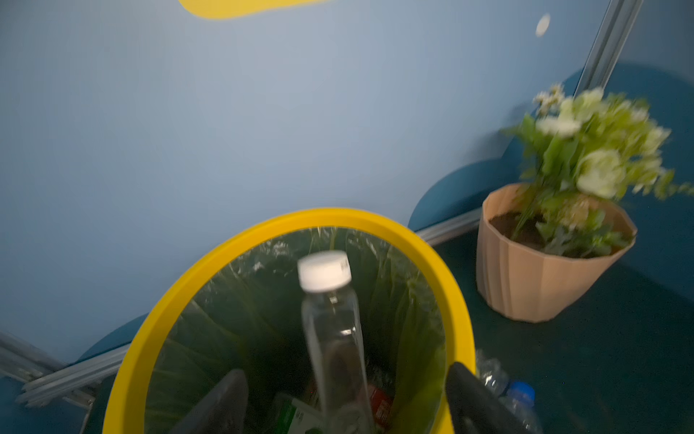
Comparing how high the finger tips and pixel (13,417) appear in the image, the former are higher.
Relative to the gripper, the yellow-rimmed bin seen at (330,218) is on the left.
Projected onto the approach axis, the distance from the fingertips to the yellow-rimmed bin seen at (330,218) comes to 20.6 centimeters.
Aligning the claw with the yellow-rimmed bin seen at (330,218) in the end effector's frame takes 1.2 centimeters to the left and 2.1 centimeters down.
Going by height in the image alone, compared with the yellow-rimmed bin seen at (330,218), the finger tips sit lower.
